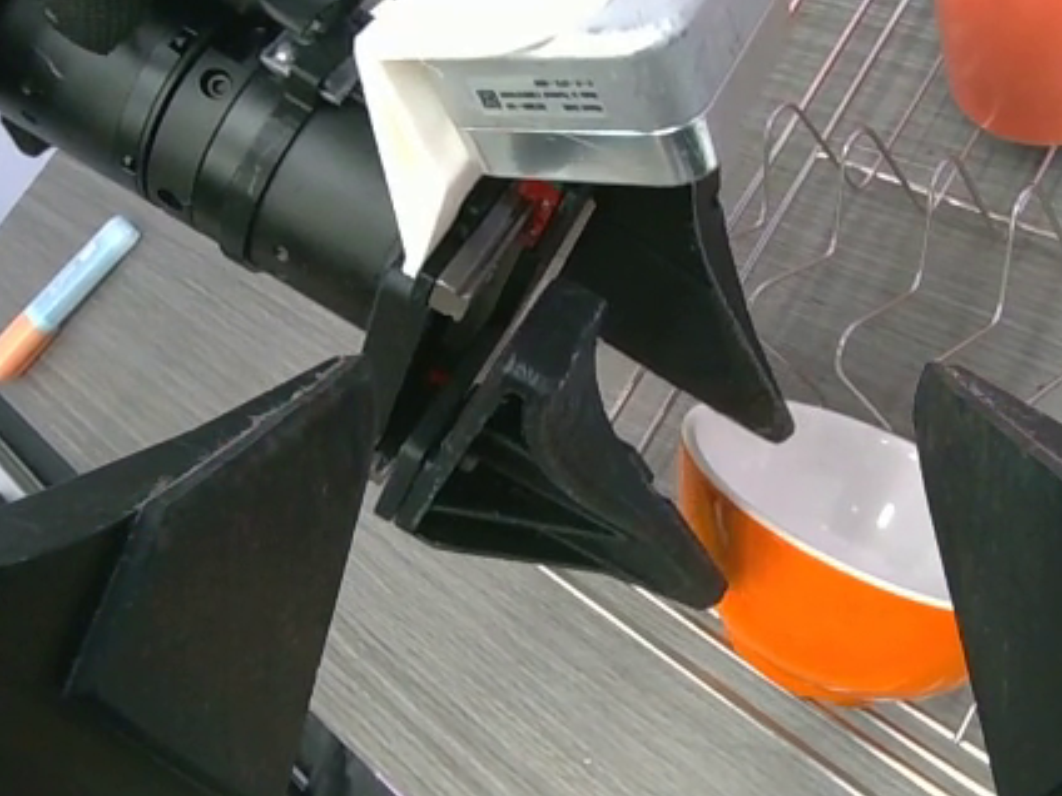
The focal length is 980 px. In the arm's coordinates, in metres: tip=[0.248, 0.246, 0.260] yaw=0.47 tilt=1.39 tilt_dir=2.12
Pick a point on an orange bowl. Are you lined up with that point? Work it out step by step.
Orange bowl: at (807, 594)
Where the gripper would land if lowered vertically: (821, 547)
Gap right in the picture ~ -0.006 m
Gap up in the picture ~ -0.009 m
Picture right, in the arm's axes = (cos(yaw), sin(yaw)) = (cos(0.47), sin(0.47)) = (0.892, 0.453)
Picture up, in the arm's axes = (-sin(yaw), cos(yaw)) = (-0.453, 0.892)
Move = gap right * picture right + gap up * picture up = -0.006 * (0.892, 0.453) + (-0.009) * (-0.453, 0.892) = (-0.001, -0.011) m
Goal = tip + move = (0.248, 0.246) + (-0.001, -0.011) = (0.247, 0.235) m
Length of the move = sqrt((-0.001)**2 + (-0.011)**2) = 0.011 m
Lined up (within 0.02 m)? 0.011 < 0.02, so yes
